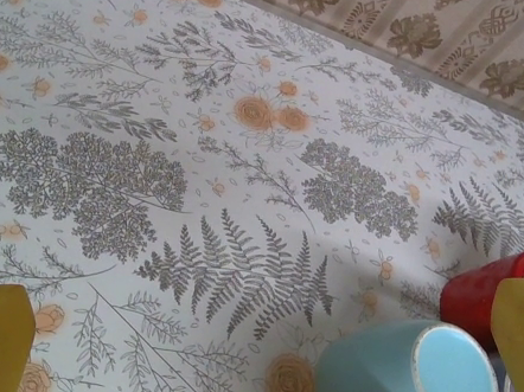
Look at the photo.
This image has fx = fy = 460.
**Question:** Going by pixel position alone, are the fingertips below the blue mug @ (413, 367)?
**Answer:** no

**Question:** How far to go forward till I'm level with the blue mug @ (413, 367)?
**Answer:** 10.4 cm

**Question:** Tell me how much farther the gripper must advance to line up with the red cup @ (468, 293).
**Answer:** 21.6 cm

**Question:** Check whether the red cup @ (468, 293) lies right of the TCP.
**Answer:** yes

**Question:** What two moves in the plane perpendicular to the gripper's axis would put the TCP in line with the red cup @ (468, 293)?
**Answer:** right by 17.6 cm, down by 21.2 cm

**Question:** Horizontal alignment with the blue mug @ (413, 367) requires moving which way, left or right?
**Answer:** right

